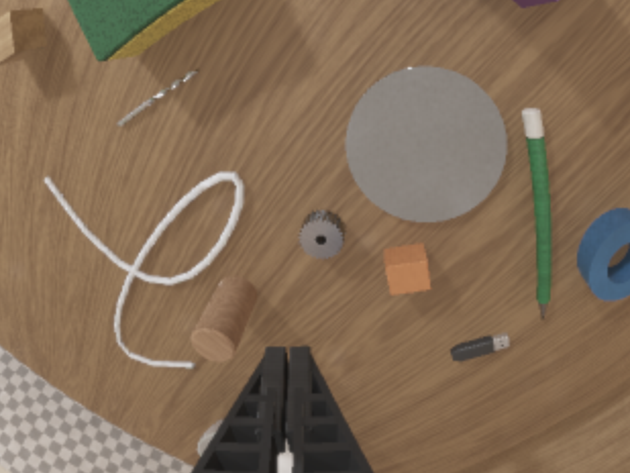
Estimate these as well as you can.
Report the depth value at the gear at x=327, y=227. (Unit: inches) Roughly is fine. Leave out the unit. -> 7
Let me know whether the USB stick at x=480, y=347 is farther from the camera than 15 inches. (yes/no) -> No
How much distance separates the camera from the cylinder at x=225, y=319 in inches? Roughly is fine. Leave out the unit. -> 8
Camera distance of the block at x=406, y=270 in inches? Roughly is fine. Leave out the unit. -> 7
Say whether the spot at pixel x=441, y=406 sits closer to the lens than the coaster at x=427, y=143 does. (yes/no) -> No
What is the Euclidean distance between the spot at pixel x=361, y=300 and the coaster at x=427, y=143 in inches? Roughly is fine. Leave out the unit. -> 4
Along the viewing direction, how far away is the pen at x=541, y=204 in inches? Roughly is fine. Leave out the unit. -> 7
